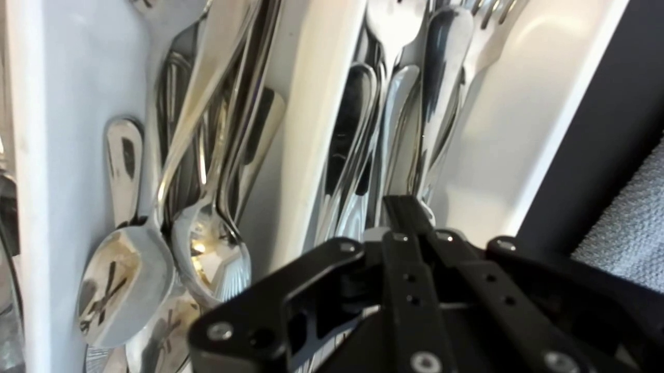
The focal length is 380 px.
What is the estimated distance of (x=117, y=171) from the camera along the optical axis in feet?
0.515

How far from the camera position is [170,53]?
15.1 centimetres

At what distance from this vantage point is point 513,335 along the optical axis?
2.98 inches

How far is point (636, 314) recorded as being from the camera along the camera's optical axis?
9.1 cm

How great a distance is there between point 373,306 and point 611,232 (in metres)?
0.193

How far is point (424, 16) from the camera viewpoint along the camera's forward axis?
17.1 cm

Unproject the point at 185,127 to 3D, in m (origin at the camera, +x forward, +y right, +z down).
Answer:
(0.155, -0.061, -0.025)

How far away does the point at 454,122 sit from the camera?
0.191 metres

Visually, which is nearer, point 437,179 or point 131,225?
point 131,225

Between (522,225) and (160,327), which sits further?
(522,225)

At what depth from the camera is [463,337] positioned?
0.086m

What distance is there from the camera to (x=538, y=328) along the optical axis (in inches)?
3.03

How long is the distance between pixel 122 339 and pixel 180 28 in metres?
0.137

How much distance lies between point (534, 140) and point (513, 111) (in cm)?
1.8

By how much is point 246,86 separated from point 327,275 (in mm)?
88

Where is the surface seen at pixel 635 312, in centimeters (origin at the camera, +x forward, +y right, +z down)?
(9.2, 7.3, 3.0)

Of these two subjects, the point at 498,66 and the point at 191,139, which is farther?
the point at 498,66
